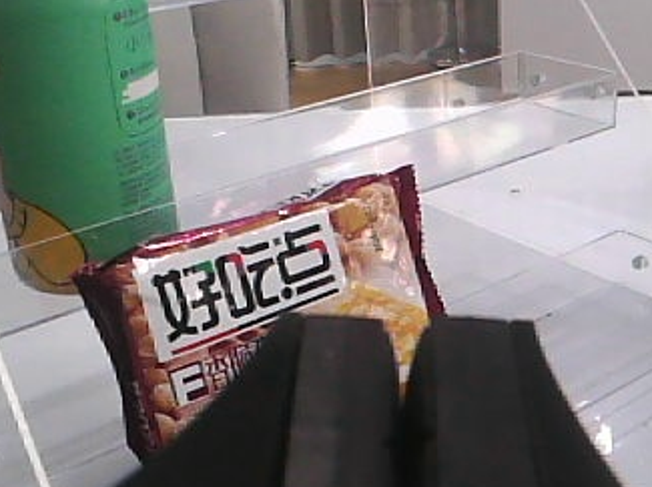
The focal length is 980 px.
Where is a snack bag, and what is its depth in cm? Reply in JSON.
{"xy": [185, 307], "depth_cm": 34.8}
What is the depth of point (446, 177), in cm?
47.6
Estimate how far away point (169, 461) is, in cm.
8.2
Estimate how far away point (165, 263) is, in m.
0.35
